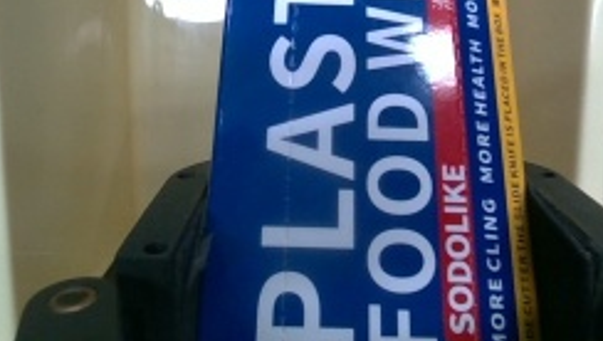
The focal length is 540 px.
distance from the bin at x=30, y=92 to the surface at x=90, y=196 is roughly 6.5 centimetres
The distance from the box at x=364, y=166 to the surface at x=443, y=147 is 1.4 centimetres.
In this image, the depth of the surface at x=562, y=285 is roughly 7.8 centimetres.
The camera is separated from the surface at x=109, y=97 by 24.1 centimetres.
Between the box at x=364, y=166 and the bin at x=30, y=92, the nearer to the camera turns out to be the box.
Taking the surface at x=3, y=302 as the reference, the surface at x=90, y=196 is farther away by 7.0 centimetres.
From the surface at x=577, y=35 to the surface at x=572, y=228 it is 9.1 centimetres.
